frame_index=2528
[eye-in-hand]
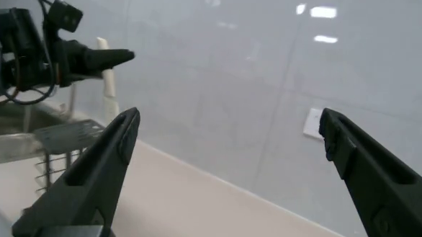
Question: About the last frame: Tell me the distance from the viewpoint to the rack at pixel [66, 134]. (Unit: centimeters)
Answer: 46.1 cm

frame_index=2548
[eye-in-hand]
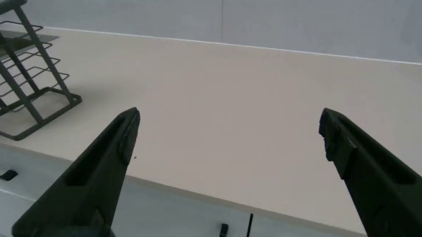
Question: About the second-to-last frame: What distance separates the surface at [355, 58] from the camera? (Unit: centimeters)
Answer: 63.0 cm

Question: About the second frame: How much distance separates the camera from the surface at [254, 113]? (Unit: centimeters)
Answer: 42.8 cm

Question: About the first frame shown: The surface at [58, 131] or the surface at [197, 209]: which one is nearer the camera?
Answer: The surface at [58, 131]

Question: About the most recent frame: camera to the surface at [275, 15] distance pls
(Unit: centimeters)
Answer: 69.3 cm

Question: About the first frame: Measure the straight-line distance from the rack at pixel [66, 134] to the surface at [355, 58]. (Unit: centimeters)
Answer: 72.7 cm

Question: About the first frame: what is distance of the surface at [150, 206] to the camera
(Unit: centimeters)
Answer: 59.1 cm

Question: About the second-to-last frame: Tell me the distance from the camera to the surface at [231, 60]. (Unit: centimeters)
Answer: 84.4 cm

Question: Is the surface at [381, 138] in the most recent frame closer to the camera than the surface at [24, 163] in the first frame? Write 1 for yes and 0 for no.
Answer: 1

